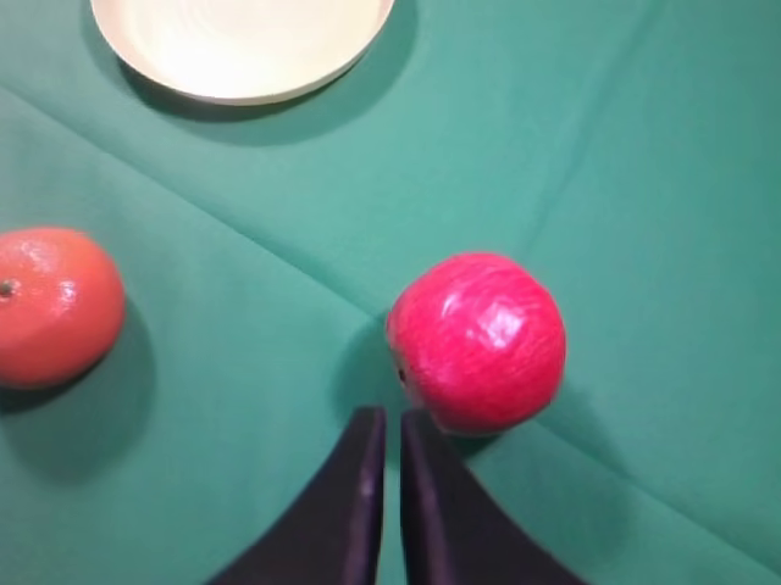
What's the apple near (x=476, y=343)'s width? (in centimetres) 6.8
